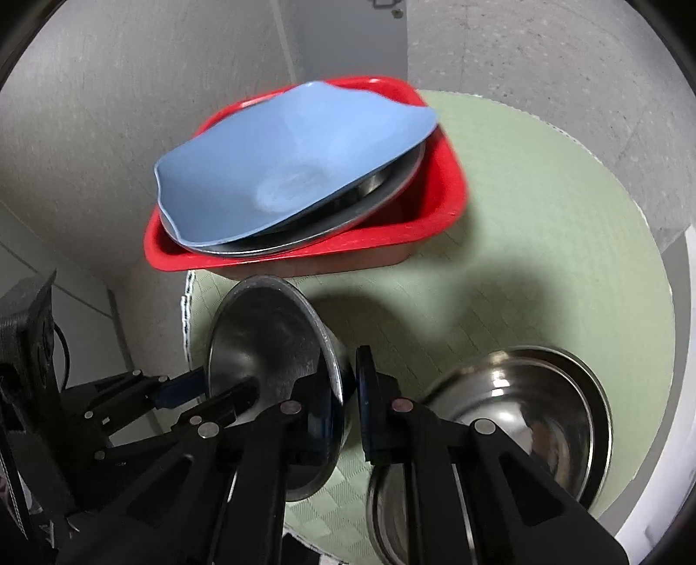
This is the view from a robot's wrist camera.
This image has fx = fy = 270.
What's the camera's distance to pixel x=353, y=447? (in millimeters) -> 165 mm
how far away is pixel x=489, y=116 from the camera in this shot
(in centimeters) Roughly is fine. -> 30 cm
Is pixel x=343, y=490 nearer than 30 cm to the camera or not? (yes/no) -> Yes
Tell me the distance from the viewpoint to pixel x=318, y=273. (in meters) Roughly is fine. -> 0.23 m
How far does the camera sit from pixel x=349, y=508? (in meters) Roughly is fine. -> 0.15 m
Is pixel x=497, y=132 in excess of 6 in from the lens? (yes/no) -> Yes
